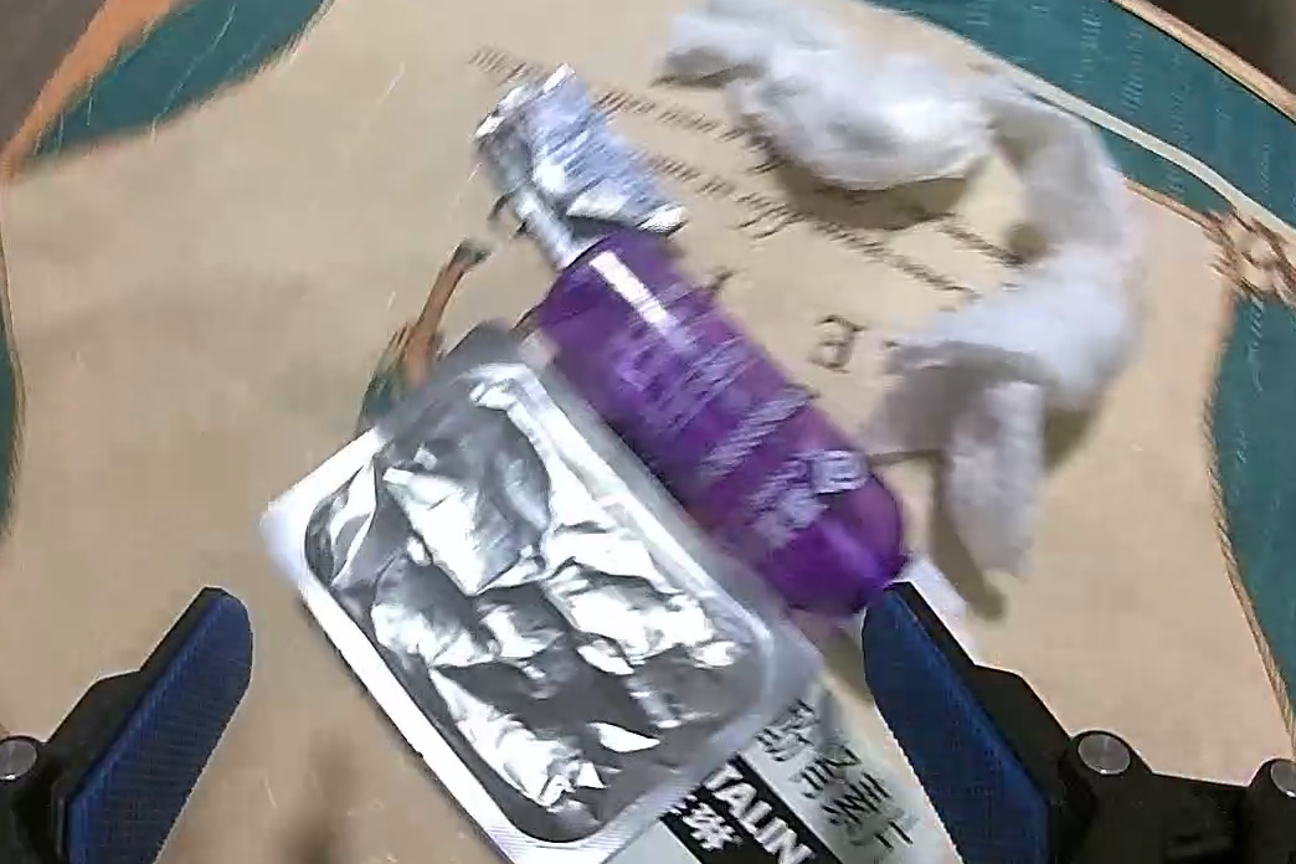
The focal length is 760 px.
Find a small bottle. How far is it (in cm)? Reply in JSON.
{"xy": [700, 402], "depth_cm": 14.4}
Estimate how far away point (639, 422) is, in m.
0.149
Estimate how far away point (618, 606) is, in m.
0.134
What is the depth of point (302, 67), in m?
0.213
